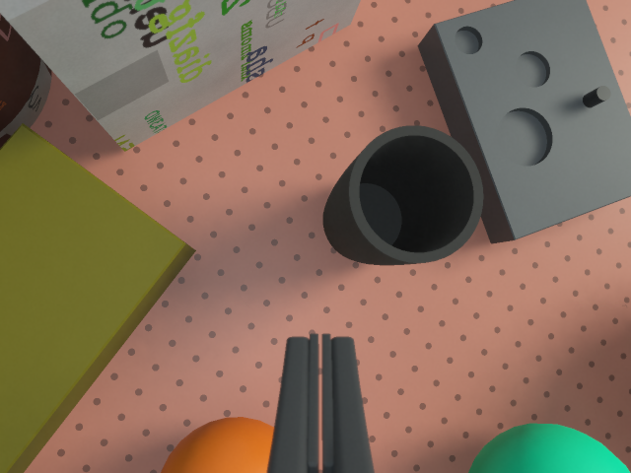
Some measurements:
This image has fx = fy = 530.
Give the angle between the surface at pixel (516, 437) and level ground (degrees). 90
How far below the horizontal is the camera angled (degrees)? 81
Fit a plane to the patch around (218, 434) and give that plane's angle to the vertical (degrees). 20
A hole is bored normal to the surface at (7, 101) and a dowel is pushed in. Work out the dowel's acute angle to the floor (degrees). 6
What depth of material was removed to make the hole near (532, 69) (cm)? 0.3
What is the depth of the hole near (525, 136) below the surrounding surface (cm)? 0.4
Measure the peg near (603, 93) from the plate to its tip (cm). 1.0
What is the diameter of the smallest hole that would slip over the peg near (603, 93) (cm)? 0.7
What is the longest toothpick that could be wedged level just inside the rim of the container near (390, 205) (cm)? 3.8
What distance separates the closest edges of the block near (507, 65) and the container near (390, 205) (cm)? 3.3
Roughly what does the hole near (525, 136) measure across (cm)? 2.6
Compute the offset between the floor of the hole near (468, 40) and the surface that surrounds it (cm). 0.4
